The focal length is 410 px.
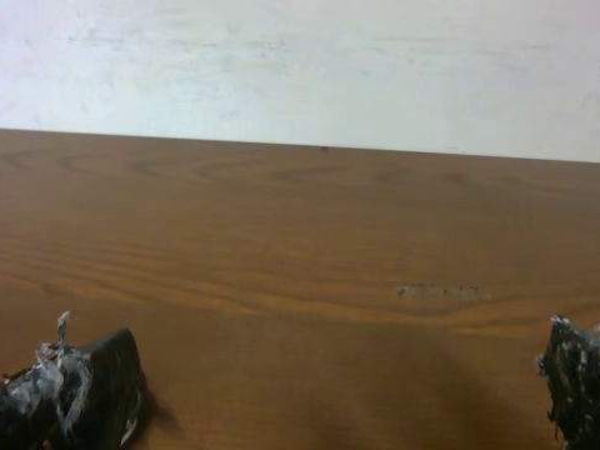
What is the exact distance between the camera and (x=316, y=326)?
0.313 meters

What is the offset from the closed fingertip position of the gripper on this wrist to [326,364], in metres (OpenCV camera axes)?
(0.012, 0.063, 0.190)

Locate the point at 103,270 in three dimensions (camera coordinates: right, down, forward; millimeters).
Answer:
(-176, 41, 379)

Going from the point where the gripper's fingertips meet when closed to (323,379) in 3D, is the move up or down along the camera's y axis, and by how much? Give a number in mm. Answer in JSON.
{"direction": "down", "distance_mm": 70}

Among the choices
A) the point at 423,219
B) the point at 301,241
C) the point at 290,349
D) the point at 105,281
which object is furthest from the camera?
the point at 423,219

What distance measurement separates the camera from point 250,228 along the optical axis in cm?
42.8

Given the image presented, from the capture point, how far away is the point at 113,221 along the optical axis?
0.444 m

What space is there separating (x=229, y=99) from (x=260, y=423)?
1.510ft

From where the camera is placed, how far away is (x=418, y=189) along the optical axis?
1.606 ft

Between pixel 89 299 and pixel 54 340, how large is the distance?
44mm

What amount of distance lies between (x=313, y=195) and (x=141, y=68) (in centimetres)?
32.6

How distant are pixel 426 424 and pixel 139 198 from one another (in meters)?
0.390

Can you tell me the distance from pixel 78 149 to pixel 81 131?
2.78 inches

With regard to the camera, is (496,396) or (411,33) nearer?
(496,396)

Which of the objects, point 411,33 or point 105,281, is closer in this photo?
point 105,281

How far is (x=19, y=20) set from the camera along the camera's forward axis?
59.7 cm

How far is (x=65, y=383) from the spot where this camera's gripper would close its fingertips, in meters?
0.053

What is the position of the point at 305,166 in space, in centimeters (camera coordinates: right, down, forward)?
(0.9, -7.8, 54.5)

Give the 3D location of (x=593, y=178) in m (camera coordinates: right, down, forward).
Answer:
(0.392, -0.063, 0.508)

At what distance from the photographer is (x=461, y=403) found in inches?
10.01

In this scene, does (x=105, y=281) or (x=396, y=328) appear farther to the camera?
(x=105, y=281)

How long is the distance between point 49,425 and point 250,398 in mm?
212

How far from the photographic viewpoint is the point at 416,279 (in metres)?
0.354

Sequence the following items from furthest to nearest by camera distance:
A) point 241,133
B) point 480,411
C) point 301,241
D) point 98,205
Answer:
point 241,133
point 98,205
point 301,241
point 480,411

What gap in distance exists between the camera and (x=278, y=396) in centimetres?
26.5

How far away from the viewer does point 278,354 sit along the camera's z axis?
29.4 centimetres

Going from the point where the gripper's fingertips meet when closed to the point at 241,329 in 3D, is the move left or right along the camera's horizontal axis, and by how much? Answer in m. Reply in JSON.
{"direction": "left", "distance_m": 0.051}
